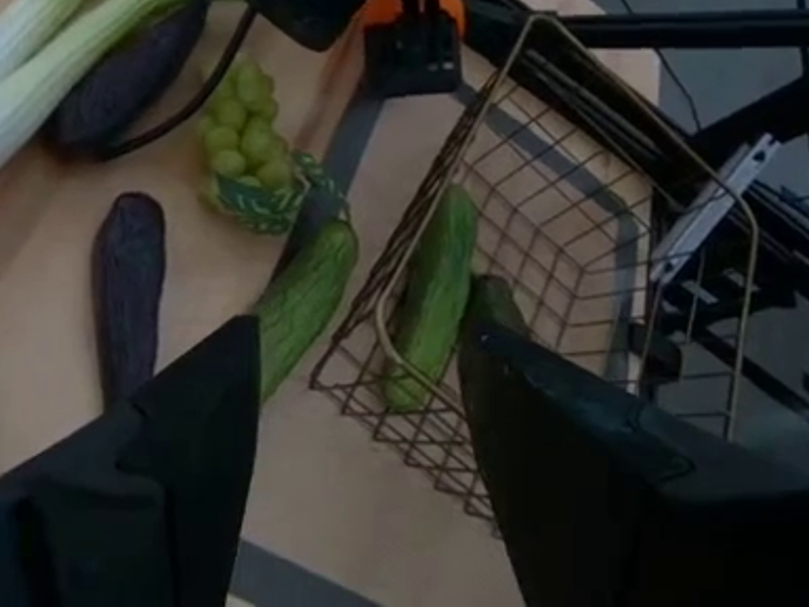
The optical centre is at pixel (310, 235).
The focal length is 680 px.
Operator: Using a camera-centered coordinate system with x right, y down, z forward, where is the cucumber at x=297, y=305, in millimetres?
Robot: [-7, 40, 384]
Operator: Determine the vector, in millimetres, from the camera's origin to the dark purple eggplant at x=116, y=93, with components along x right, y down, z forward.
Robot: [-109, -80, 385]
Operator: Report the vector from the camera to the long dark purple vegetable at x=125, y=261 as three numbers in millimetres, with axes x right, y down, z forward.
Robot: [-94, 13, 349]
